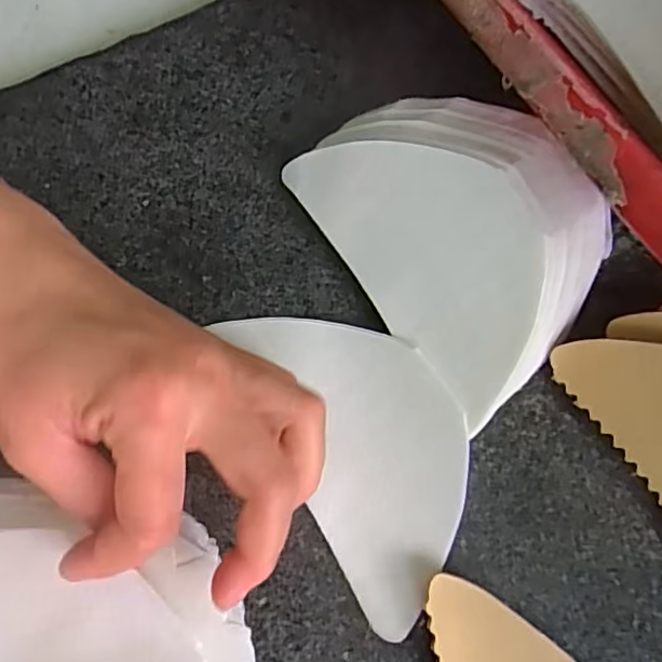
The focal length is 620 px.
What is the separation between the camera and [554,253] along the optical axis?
26.0 centimetres

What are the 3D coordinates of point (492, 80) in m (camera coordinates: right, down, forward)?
(0.078, -0.121, 0.302)

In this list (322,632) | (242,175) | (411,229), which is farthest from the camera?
(242,175)

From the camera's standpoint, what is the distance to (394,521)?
254 mm

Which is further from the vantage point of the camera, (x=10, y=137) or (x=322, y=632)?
(x=10, y=137)

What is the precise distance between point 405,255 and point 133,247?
12.8 cm

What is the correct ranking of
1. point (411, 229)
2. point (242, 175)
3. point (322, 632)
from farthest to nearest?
1. point (242, 175)
2. point (411, 229)
3. point (322, 632)

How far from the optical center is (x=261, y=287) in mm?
289

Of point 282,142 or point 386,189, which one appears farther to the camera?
point 282,142

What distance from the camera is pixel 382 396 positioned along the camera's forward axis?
26.4 cm

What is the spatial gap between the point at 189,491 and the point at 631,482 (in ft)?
0.613

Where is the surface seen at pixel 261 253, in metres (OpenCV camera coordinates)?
(-0.033, -0.037, 0.295)

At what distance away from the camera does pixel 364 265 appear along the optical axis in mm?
281

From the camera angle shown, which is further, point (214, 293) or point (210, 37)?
point (210, 37)

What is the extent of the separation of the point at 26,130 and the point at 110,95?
0.046 meters

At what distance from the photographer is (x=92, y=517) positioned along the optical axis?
217 mm

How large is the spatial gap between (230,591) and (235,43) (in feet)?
0.892

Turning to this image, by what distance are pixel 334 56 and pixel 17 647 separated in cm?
30.1

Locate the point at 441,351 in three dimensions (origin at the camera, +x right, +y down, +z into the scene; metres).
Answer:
(0.046, 0.009, 0.262)

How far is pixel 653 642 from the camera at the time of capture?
0.803 feet

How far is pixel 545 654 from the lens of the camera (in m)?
0.237

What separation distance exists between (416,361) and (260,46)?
0.193 metres

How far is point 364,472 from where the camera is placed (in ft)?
0.850
